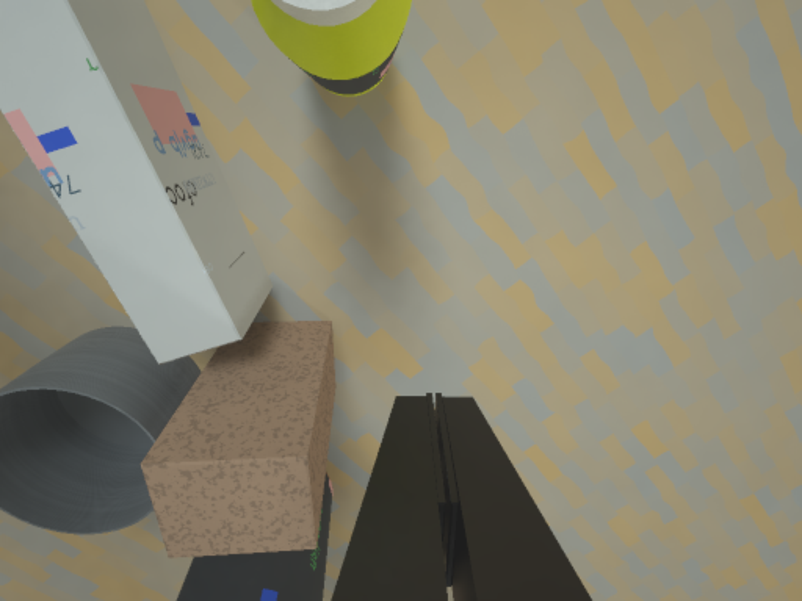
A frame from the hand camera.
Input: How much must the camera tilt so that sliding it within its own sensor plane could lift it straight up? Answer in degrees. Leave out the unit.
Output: 67
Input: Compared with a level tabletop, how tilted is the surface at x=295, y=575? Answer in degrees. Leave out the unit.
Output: 90
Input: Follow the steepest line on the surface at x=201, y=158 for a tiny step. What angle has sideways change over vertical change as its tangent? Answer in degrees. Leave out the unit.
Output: 0
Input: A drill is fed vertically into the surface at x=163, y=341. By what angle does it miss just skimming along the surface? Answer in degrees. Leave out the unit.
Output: 90
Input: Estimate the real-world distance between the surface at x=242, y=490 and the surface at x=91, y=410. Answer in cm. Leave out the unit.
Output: 17.2
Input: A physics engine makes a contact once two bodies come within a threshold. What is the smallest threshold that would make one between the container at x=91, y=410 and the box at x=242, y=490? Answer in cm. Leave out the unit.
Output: 2.1
